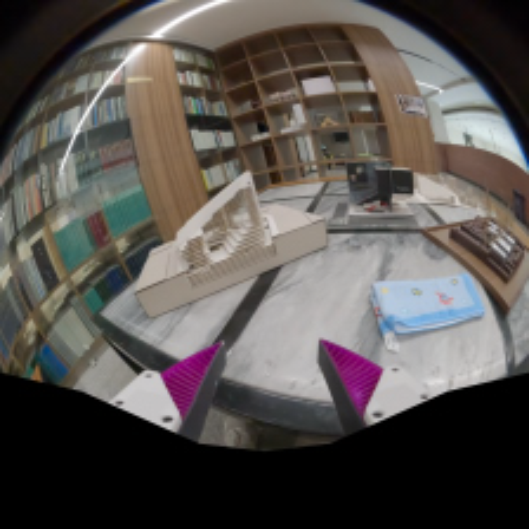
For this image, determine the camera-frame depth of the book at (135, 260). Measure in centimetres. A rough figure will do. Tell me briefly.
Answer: 138 centimetres, roughly.
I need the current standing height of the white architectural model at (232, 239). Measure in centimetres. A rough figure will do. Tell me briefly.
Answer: I'd say 22 centimetres.
